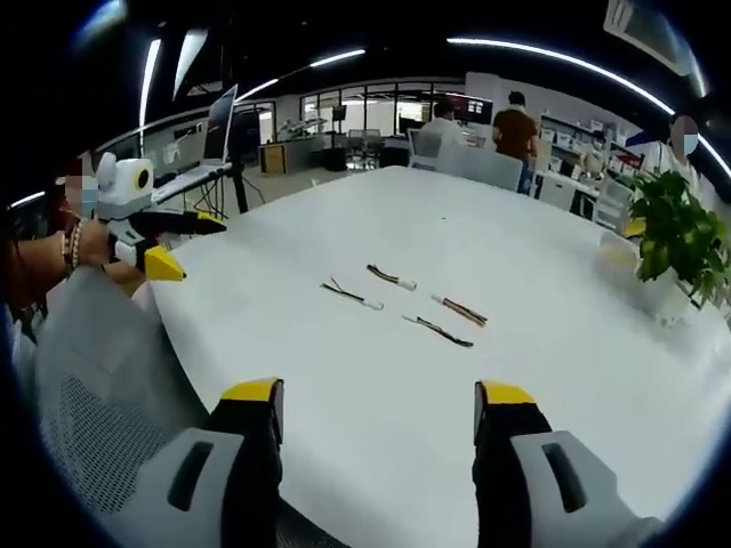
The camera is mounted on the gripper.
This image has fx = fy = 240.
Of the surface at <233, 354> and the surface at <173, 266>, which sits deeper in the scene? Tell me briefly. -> The surface at <233, 354>, I'd say.
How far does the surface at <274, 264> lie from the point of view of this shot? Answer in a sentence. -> It's roughly 39.8 centimetres from the lens.
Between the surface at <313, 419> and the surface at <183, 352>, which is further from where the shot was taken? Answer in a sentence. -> The surface at <183, 352> is more distant.
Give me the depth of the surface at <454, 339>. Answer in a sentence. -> I'd say 26.7 centimetres.
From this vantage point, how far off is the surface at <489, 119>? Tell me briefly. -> Estimated at 255.0 centimetres.
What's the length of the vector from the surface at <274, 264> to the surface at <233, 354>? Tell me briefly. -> Roughly 19.4 centimetres in a straight line.
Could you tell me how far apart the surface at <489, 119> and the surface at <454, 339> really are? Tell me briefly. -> Close to 357.8 centimetres.
